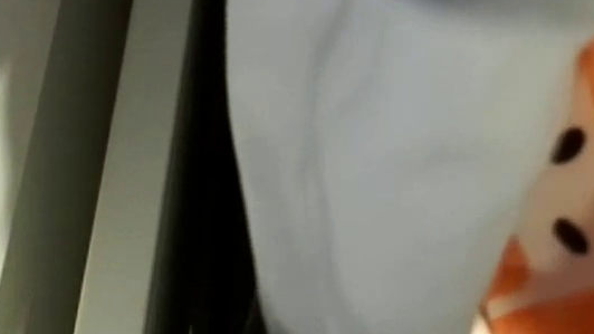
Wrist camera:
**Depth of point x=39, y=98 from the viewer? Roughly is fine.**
22cm

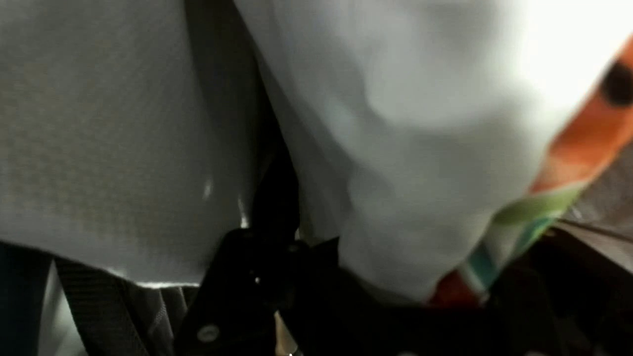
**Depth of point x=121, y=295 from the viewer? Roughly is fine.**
16cm

